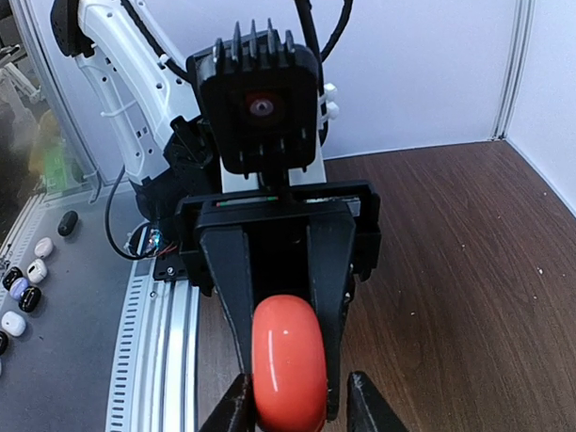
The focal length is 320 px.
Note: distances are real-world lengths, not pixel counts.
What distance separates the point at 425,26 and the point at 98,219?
0.784 m

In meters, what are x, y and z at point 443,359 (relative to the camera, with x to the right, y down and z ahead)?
(0.190, 0.176, 0.332)

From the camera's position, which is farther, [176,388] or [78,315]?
[78,315]

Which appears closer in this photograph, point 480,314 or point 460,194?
point 480,314

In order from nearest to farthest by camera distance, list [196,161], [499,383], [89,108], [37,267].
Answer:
[196,161]
[499,383]
[37,267]
[89,108]

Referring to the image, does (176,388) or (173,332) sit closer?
(176,388)

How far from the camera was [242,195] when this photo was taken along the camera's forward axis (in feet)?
0.502

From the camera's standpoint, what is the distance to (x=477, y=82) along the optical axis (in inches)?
24.01

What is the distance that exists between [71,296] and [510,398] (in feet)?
2.239

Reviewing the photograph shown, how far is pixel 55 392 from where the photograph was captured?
33.5cm

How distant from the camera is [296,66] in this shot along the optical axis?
0.082 metres

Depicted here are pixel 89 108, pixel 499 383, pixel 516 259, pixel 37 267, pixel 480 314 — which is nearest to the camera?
pixel 499 383

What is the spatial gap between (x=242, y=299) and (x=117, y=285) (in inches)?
17.84

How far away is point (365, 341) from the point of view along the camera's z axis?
1.210ft

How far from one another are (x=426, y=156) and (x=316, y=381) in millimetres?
636

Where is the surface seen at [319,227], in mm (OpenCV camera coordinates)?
(13, 5, 132)

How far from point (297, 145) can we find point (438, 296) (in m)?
0.375

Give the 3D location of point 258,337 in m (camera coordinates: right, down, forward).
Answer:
(-0.009, 0.035, 0.088)

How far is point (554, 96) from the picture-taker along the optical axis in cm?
47.2

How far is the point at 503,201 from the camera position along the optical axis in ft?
1.651

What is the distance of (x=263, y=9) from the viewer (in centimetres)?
48.1

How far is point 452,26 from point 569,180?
0.403 meters

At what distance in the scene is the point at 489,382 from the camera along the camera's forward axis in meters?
0.297
